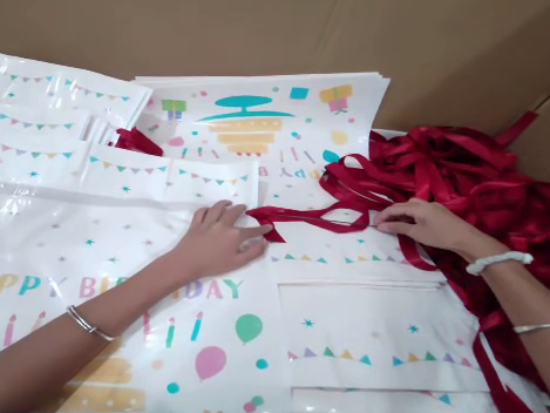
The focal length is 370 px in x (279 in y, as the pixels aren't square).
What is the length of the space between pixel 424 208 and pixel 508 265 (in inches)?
4.74

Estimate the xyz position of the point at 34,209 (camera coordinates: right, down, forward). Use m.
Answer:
(-0.301, 0.003, 0.412)

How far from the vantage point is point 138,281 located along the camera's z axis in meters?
0.361

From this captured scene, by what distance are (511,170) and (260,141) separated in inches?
15.31

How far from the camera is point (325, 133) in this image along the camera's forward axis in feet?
2.226

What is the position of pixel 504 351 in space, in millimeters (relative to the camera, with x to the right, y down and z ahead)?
(247, 215, 458)

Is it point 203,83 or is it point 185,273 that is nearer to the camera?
point 185,273

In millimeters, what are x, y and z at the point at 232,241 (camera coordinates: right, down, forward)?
(-51, 53, 418)

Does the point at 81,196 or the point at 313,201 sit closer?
the point at 81,196

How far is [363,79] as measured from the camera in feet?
2.005

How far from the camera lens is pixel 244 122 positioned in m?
0.668

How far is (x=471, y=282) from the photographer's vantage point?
1.704ft

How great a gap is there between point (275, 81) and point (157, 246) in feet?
1.316

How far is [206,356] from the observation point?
1.128 ft

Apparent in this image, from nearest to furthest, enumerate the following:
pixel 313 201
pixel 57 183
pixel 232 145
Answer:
pixel 57 183, pixel 313 201, pixel 232 145

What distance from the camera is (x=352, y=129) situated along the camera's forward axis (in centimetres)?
68.1

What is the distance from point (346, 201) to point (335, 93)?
0.233 meters

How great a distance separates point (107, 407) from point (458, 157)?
656 millimetres

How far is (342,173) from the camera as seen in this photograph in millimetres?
627

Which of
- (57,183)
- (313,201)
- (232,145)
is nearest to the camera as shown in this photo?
(57,183)

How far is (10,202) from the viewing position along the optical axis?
0.403 meters

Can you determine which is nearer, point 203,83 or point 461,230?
point 461,230

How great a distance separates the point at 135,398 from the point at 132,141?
437 millimetres
